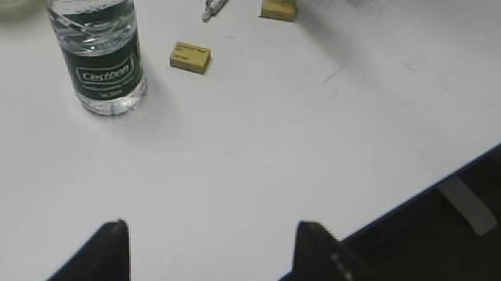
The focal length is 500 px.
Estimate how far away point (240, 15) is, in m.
0.478
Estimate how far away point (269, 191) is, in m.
0.375
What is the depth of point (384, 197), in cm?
37.2
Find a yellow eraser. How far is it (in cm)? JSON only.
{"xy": [188, 56], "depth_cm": 43.6}
